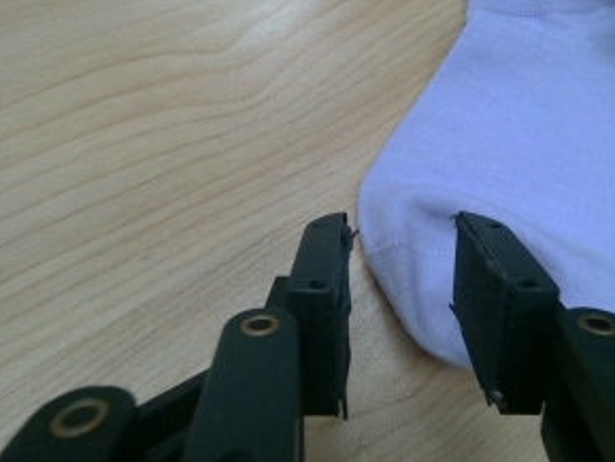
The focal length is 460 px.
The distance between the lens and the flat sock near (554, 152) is 138 mm.
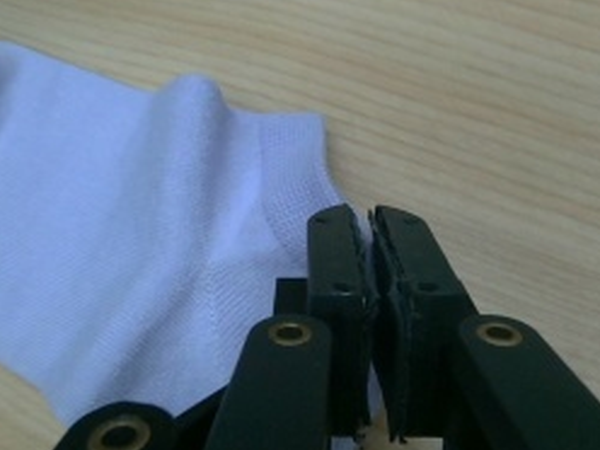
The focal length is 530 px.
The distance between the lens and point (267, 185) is 115 mm.
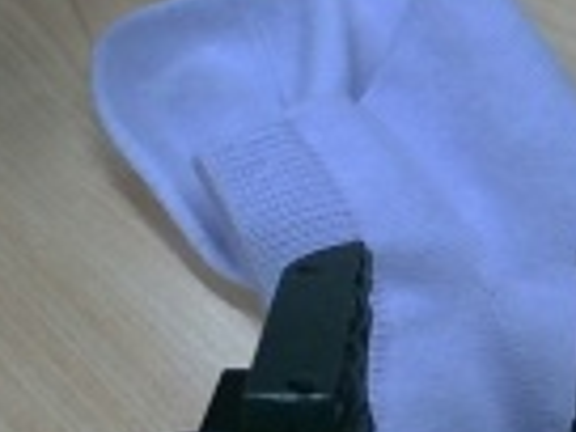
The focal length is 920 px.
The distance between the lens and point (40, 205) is 174 mm.
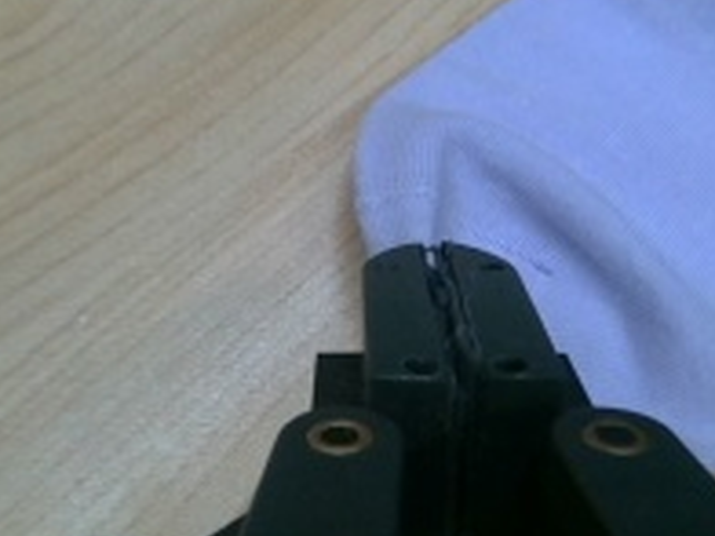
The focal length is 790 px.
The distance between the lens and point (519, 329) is 82 mm.
